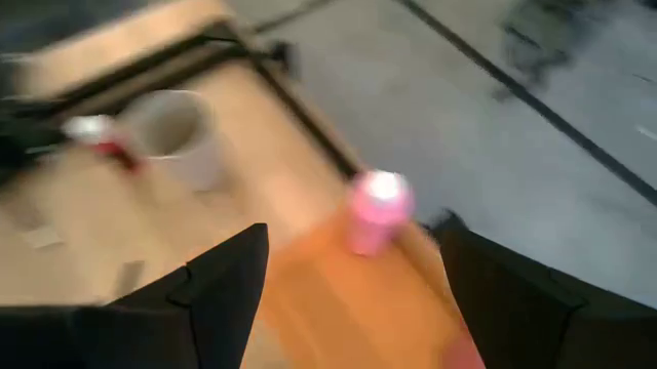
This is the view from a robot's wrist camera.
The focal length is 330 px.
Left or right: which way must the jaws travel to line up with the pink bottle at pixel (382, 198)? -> Right.
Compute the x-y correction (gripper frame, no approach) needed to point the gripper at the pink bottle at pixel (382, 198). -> Right 0.037m, then down 0.057m.
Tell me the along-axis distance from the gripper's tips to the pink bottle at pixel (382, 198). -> About 0.167m.
